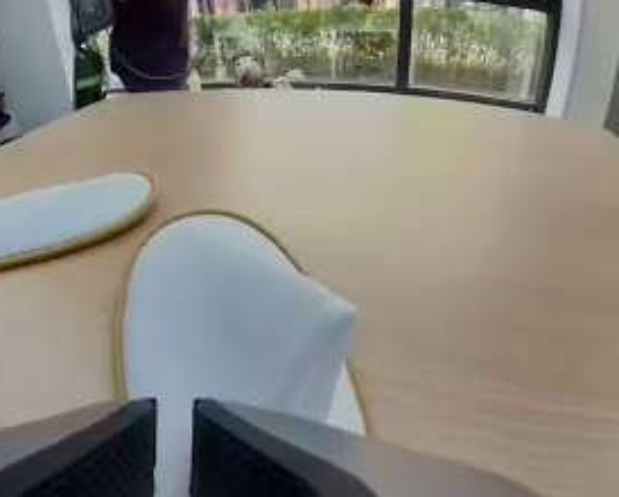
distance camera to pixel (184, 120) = 462 mm.
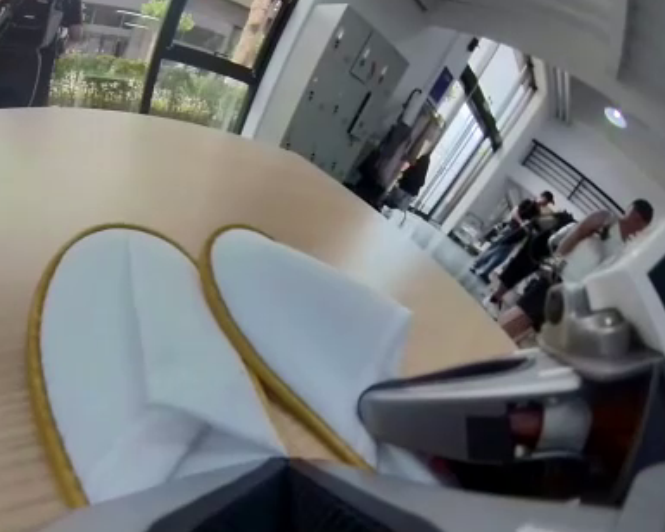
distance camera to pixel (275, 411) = 118 mm.
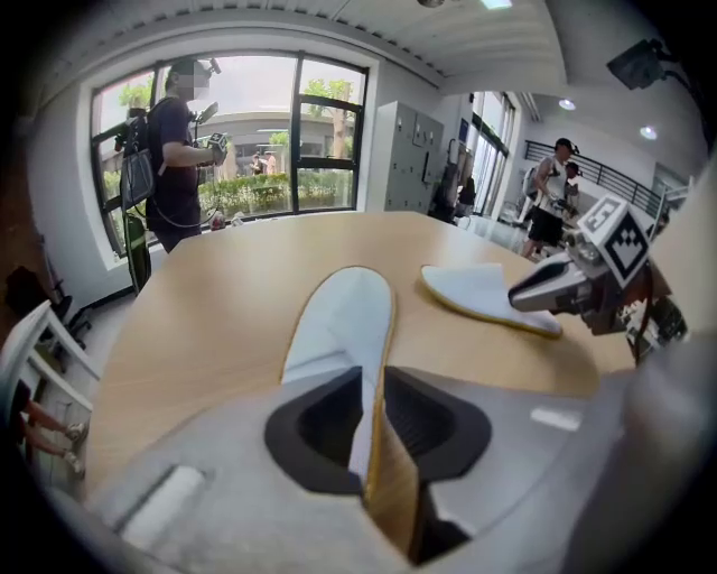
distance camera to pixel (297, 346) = 143 mm.
